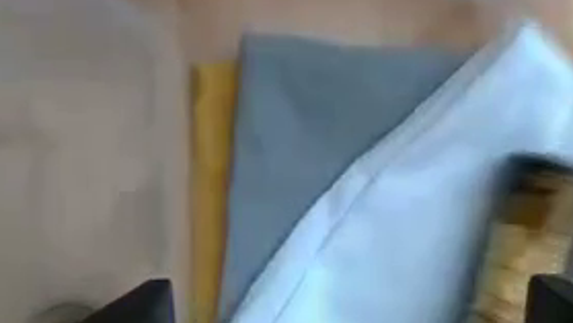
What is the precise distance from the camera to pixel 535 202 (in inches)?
10.76

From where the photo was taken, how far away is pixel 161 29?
1.007 ft

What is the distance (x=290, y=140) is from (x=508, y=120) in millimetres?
99

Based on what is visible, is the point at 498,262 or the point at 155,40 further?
the point at 155,40

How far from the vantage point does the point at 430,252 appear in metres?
0.302

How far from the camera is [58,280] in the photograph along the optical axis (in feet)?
0.985

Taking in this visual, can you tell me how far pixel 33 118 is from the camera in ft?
0.988

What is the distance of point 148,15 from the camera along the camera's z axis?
1.006 feet

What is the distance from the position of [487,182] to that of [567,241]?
0.160 ft

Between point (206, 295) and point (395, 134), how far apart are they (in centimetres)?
11.1

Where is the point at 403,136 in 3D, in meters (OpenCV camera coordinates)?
(0.052, -0.011, 0.300)

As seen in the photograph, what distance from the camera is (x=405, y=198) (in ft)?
0.989

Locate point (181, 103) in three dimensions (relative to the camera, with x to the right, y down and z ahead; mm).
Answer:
(-48, -26, 307)

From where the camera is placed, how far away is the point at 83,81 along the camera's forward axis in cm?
30.3

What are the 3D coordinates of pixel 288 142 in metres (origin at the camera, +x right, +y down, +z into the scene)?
(0.001, -0.008, 0.297)

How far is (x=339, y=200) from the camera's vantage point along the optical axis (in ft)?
0.990

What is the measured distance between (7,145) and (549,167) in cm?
23.6

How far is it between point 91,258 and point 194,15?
121 millimetres

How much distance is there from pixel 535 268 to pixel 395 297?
0.208 ft

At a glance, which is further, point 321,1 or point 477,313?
point 321,1
